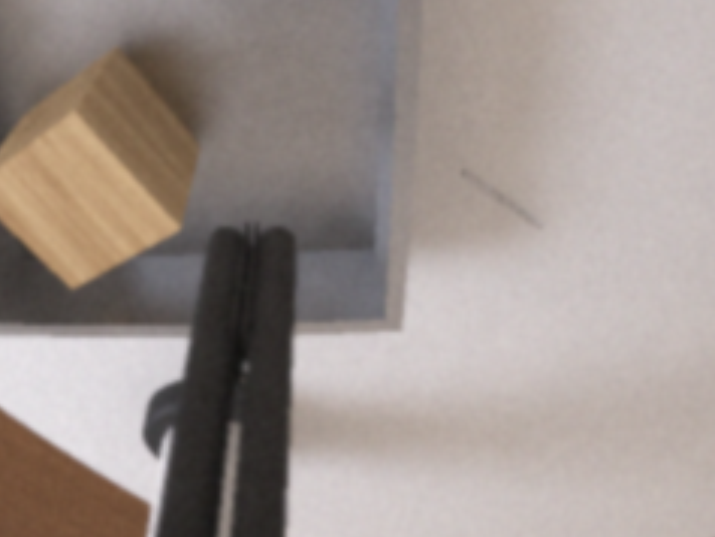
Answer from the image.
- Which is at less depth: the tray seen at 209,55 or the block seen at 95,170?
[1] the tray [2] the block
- 2
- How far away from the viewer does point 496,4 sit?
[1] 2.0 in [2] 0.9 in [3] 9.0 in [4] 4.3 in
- 3
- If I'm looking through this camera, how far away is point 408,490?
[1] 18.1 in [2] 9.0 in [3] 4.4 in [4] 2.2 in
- 1
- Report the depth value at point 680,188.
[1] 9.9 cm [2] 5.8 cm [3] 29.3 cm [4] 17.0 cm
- 3
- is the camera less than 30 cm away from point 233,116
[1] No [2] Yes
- 2
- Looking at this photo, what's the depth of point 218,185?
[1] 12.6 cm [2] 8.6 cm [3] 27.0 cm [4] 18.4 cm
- 3
